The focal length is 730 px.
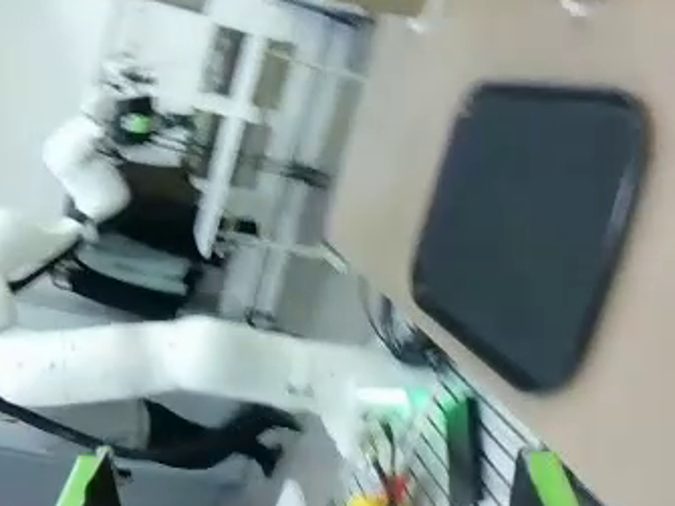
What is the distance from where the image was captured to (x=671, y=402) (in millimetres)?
442

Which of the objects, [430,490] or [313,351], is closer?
[430,490]

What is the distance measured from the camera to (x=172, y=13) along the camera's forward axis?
4.203 meters

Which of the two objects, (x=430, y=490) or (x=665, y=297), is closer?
(x=665, y=297)

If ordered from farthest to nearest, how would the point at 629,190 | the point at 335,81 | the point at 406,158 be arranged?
the point at 335,81
the point at 406,158
the point at 629,190

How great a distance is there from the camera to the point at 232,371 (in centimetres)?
98.9

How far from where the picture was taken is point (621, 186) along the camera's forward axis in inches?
20.87

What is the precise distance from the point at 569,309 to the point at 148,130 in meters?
0.831

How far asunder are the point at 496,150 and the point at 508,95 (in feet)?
0.194

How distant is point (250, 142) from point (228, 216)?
49.0 cm

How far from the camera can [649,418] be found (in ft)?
1.507

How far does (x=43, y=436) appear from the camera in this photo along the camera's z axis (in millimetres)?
4312

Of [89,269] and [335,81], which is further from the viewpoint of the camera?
[335,81]

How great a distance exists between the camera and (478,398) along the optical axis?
94.2cm

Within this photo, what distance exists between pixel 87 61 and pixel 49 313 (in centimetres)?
156.7

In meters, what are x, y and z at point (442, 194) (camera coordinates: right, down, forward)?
(0.123, -0.068, 0.836)

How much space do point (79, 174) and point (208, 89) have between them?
3.271m

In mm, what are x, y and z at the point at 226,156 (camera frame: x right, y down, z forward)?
(-574, -506, 3714)

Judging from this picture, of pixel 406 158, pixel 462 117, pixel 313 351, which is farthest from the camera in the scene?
pixel 313 351

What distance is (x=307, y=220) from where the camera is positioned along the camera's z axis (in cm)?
456.2

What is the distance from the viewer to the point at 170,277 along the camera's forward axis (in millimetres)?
4295

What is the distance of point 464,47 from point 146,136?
58.3 centimetres

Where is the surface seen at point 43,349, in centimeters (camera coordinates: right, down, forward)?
(-40.6, 13.4, 93.7)
